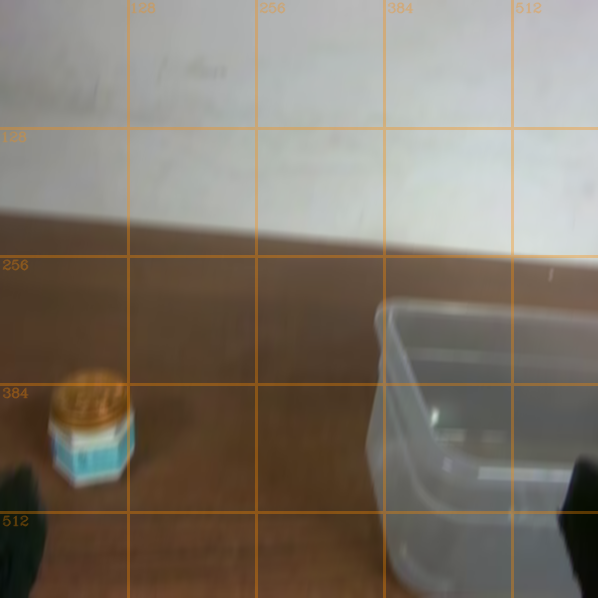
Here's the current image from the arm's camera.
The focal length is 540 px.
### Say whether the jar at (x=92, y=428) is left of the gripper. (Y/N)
Y

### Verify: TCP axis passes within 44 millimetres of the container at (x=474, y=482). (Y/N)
N

